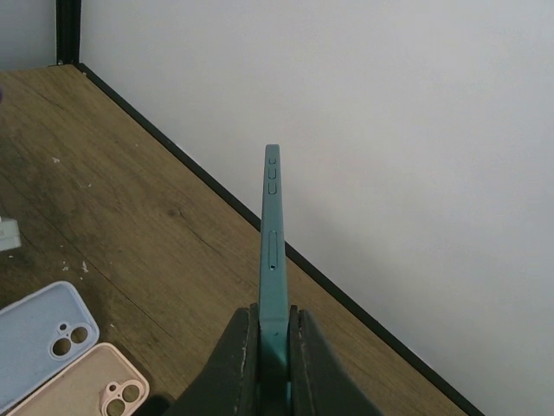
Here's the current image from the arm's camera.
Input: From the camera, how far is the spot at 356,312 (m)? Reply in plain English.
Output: Measured from the camera, the spot at 356,312 is 0.554 m away.
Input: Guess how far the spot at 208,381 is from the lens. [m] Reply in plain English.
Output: The distance from the camera to the spot at 208,381 is 0.060 m.
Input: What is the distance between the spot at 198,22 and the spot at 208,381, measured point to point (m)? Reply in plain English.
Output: The direct distance between the spot at 198,22 and the spot at 208,381 works out to 0.548 m.
